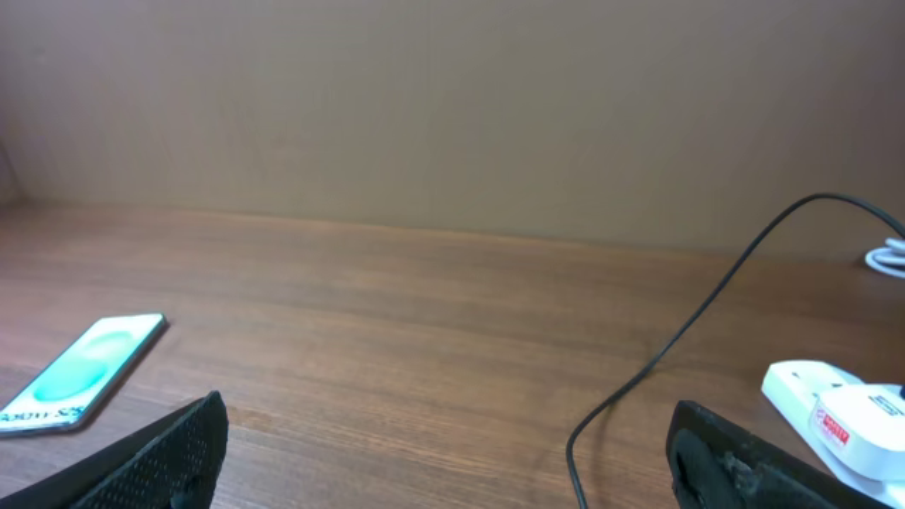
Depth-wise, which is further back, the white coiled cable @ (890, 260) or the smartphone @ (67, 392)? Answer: white coiled cable
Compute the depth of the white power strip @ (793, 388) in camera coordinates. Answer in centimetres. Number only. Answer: 31.9
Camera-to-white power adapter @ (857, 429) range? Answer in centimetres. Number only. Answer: 26.1
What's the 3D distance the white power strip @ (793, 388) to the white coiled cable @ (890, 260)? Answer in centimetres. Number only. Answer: 32.9
